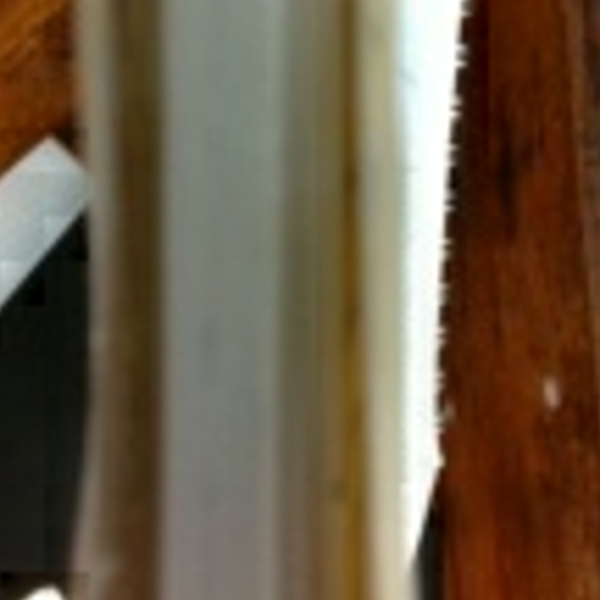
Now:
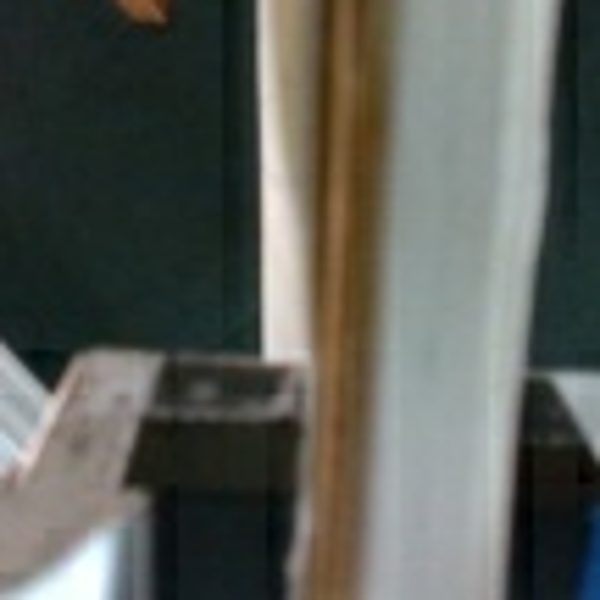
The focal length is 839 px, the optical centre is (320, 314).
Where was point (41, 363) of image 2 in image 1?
out of view
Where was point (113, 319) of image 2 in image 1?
out of view
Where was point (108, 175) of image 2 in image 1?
out of view
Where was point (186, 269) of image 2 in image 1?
out of view
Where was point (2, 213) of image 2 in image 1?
out of view
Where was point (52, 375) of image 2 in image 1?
out of view
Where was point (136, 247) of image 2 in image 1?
out of view
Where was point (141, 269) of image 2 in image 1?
out of view
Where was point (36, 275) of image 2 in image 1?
out of view
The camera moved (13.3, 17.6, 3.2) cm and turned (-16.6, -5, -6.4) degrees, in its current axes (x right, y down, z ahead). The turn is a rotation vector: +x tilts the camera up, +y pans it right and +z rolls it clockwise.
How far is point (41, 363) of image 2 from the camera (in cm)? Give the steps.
Match in image 1: out of view, so can't triangulate
Estimated depth: about 72.5 cm
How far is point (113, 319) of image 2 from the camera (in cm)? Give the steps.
Match in image 1: out of view, so can't triangulate
Estimated depth: about 69.8 cm
